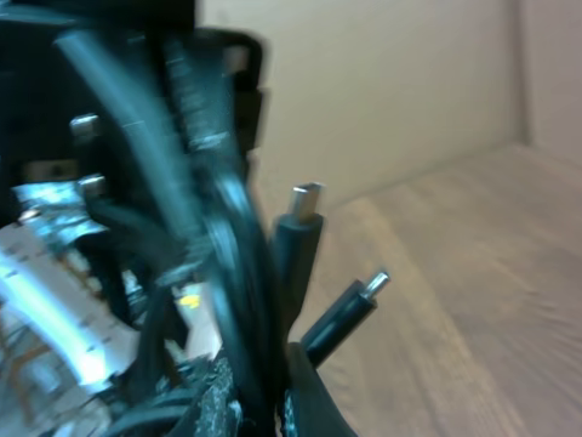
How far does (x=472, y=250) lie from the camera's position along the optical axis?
674 millimetres

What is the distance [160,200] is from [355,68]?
0.87m

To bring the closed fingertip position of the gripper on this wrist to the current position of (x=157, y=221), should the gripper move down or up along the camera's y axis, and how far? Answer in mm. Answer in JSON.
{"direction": "up", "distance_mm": 33}

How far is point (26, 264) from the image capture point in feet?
1.25

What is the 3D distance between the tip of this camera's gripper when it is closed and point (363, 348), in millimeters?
505

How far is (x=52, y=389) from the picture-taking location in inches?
74.33

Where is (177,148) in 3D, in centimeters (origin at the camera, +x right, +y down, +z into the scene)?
(-2.9, -1.8, 9.9)

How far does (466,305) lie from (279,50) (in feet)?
2.06

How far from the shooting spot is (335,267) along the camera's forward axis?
765 millimetres

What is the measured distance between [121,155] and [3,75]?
41mm

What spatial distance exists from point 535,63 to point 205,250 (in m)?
0.96

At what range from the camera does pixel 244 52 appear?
0.16 meters

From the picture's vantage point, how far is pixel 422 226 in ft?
2.59

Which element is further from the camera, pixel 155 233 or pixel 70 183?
pixel 70 183

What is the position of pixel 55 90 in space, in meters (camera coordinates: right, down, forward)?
(-0.075, -0.041, 0.121)

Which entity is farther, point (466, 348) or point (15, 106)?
point (466, 348)

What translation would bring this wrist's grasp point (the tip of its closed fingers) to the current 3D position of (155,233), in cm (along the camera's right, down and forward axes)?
(-3.4, -3.0, 1.3)

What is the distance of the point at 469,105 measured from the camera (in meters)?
0.93

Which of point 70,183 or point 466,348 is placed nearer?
point 70,183

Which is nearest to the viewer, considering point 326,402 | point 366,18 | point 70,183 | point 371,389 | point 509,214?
point 326,402

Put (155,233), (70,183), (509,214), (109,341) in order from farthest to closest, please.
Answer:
1. (509,214)
2. (109,341)
3. (70,183)
4. (155,233)

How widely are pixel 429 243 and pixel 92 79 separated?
27.72 inches

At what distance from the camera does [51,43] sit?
4.39 inches

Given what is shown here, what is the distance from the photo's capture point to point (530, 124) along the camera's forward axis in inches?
35.55

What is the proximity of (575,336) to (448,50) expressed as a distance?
25.68 inches

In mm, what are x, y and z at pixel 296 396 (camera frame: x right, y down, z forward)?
(1, 30, 67)

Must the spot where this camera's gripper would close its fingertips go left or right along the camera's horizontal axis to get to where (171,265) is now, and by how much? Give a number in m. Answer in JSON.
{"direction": "left", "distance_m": 0.027}
